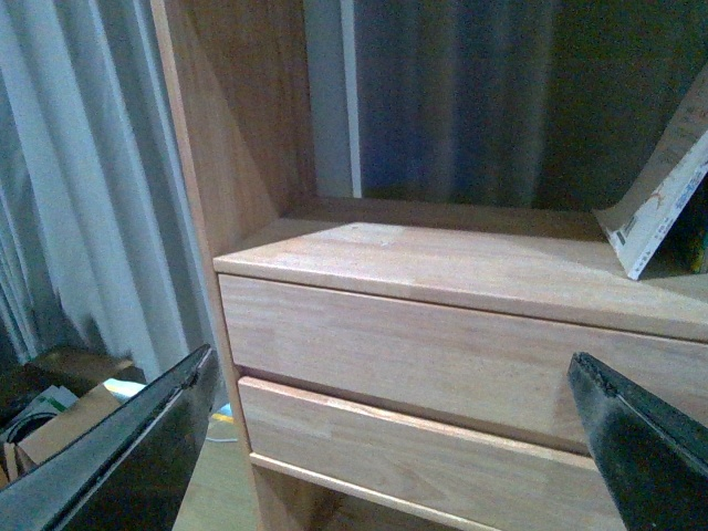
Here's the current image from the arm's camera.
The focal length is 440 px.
pixel (91, 232)/the paperback seen at (664, 211) farther from lens: Pixel (91, 232).
the paperback seen at (664, 211) to pixel (212, 114) straight line: 46.9 cm.
3D distance between pixel (91, 232) and pixel (47, 160): 22.2 cm.
pixel (47, 160) depth (from camera): 117.9 cm.
measured depth of pixel (666, 486): 7.5 cm.
pixel (175, 302) z distance from camera: 119.2 cm.
